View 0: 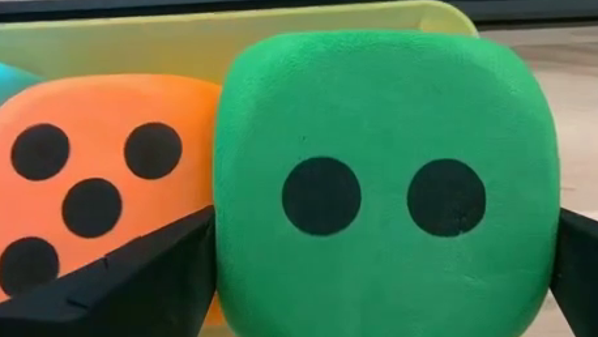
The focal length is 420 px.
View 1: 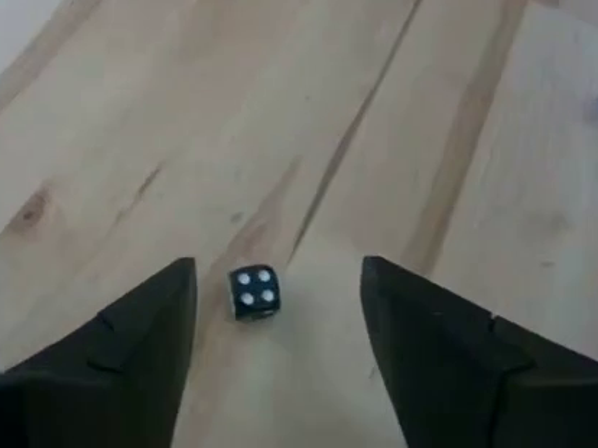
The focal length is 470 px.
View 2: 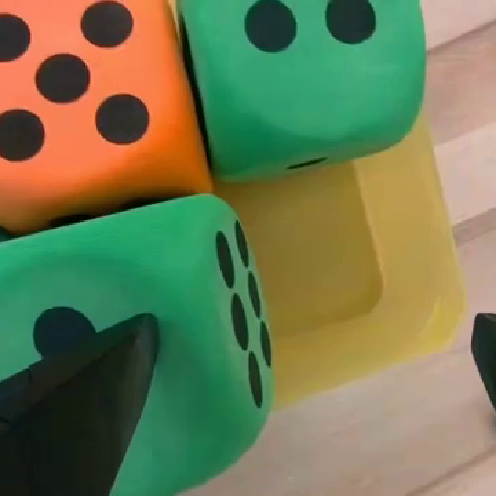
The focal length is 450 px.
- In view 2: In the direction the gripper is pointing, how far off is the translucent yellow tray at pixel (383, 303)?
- Roughly 117 mm ahead of the tips.
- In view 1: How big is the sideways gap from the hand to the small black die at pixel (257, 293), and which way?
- Should be 5 mm to the left.
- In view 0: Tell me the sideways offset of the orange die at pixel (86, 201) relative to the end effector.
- That's 80 mm to the left.
